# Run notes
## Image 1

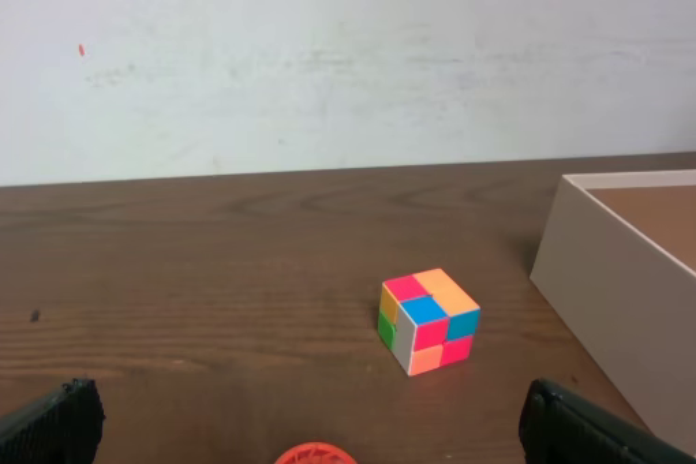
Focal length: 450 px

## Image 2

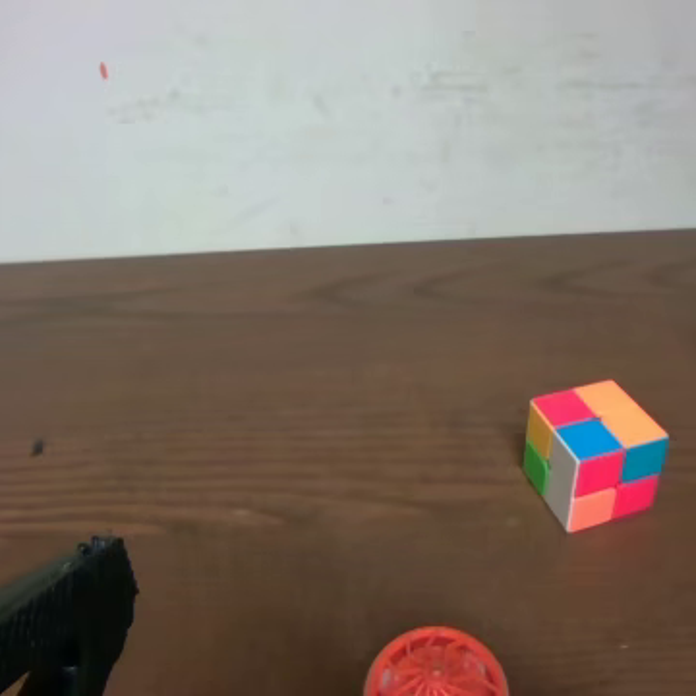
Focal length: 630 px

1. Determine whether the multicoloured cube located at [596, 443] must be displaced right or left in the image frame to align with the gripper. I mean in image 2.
left
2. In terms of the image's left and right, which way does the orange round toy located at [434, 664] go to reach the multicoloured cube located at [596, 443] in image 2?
right
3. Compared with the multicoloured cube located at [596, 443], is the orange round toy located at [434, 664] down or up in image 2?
down
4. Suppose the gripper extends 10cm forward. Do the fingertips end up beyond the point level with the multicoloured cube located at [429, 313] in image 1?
no
